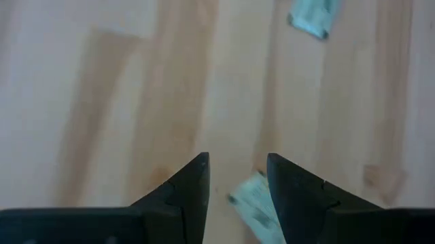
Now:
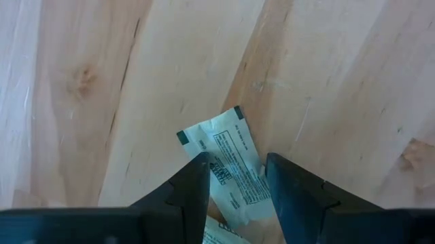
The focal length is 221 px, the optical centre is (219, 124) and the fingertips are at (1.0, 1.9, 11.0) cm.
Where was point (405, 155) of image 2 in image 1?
[365, 175]
